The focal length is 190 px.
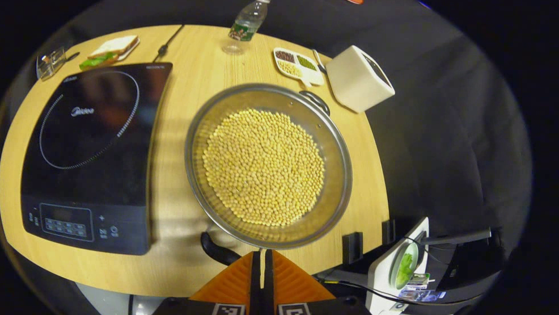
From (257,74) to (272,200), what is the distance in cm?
32.5

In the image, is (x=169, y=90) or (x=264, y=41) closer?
(x=169, y=90)

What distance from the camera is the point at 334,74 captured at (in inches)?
19.69

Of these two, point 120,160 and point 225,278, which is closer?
point 225,278

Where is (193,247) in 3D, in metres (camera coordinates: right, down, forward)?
(-0.117, 0.140, 0.199)

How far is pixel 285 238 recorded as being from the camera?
22.3 cm

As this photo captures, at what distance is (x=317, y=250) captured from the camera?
0.290 m

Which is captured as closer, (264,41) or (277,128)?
(277,128)

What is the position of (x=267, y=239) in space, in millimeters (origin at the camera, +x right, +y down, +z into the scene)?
(-13, 117, 203)

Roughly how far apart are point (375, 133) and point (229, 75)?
0.487 metres

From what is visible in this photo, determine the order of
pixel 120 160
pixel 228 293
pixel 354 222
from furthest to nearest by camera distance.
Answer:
pixel 354 222, pixel 120 160, pixel 228 293

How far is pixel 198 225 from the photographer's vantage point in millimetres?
215

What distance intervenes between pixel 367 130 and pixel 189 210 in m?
0.561

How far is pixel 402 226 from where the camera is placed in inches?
17.33

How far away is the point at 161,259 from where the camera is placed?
0.547ft

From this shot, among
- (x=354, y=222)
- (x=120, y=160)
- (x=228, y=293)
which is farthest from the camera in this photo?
(x=354, y=222)

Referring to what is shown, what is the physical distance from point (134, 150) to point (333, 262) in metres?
0.408

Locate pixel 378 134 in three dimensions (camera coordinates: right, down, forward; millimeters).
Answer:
(337, -95, 542)

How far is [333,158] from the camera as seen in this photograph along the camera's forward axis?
327mm

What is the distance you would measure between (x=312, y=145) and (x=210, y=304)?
32.2 centimetres

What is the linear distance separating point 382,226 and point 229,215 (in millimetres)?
427

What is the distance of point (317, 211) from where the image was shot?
0.940 feet

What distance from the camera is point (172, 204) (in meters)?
0.207
